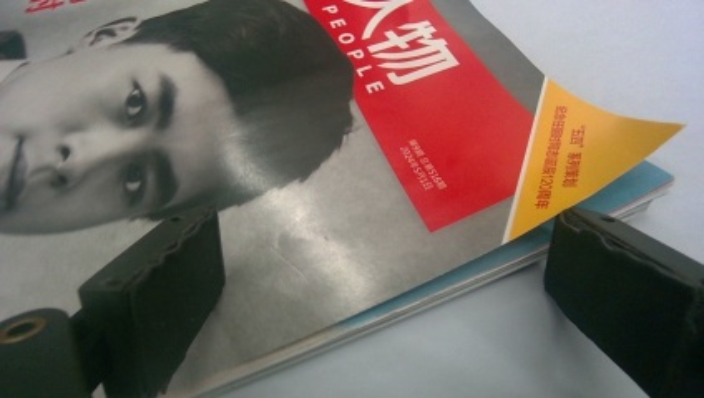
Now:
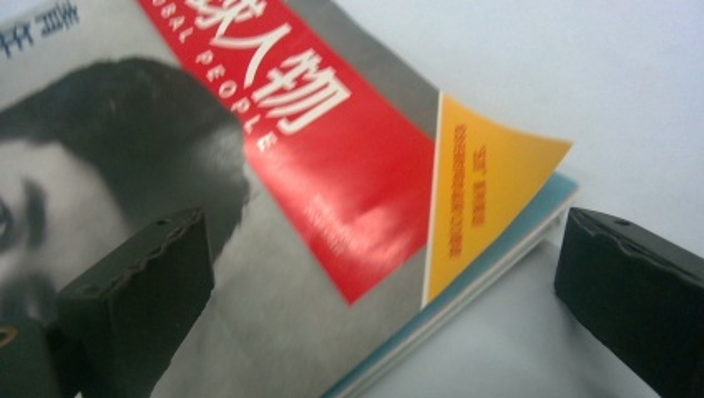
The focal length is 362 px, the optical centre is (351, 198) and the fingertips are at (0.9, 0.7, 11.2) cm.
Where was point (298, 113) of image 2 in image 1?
[406, 70]
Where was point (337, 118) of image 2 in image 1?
[443, 81]
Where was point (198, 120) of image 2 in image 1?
[316, 58]
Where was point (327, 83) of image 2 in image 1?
[438, 51]
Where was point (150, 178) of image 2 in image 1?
[266, 92]
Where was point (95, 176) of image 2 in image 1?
[220, 84]
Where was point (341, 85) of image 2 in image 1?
[451, 54]
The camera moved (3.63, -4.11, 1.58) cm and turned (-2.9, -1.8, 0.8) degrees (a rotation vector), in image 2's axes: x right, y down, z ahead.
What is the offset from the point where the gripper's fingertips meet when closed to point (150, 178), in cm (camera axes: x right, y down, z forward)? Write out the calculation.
Same point in image 1: (266, 92)
Lens distortion: small
Corrected for the turn = (266, 92) rotated by (2.9, 1.8, -0.8) degrees = (275, 74)
Parallax in x = 275 - 150 = 125 px
Pixels from centre = 275 - 351 = -76 px
Depth = (focal length × move right - pixels from centre × move ahead) / parallax = (362 × 3.63 - (-76) × 1.58) / 125 = (1314.06 - (-120.08)) / 125 = 1434.14 / 125 = 11.5 cm
Right of the camera = (x - centre x) × depth / focal length = (150 - 351) × 11.5 / 362 = -6.4 cm
Down from the camera = (y - centre y) × depth / focal length = (178 - 198) × 11.5 / 362 = -0.6 cm
Offset = (right, down, depth) - fingertips = (-6.4, -0.6, 11.5) - (0.9, 0.7, 11.2) = (-7.3, -1.3, 0.3) cm
Between the fingers? no
